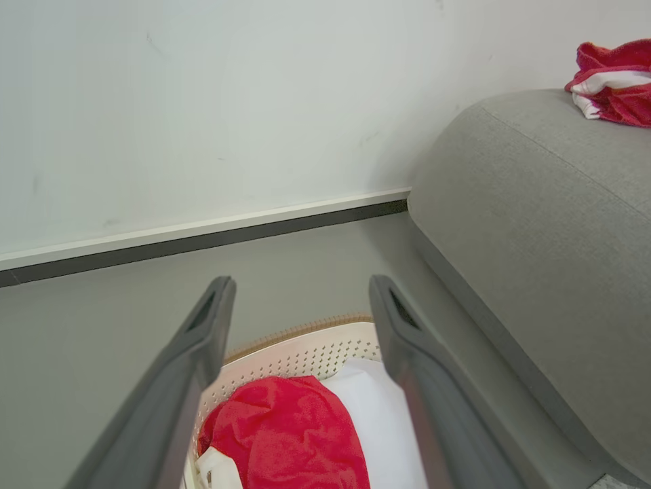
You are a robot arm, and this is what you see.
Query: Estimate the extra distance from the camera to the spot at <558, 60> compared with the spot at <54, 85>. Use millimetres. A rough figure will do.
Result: Around 349 millimetres.
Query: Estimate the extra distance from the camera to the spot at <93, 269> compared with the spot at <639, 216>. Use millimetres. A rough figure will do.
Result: Around 206 millimetres.
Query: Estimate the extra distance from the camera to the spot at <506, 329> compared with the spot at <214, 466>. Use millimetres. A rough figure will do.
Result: Around 221 millimetres.
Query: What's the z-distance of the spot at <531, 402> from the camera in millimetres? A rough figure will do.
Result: Around 535 millimetres.
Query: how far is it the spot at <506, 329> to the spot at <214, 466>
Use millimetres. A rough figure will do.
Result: Around 450 millimetres.
